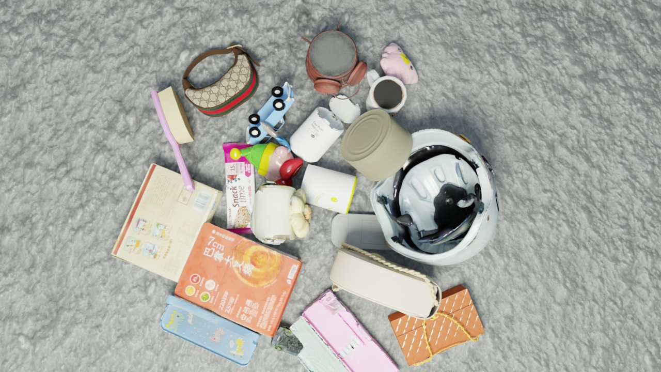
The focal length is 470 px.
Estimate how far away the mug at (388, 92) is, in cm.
99.4
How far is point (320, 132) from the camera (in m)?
0.963
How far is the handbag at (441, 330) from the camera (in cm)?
98.6
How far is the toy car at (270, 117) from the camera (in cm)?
98.0
